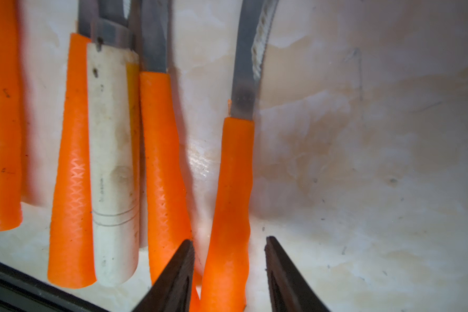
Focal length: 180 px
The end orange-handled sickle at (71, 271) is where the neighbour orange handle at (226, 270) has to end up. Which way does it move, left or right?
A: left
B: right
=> A: left
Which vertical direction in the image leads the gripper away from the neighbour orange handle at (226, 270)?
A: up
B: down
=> A: up
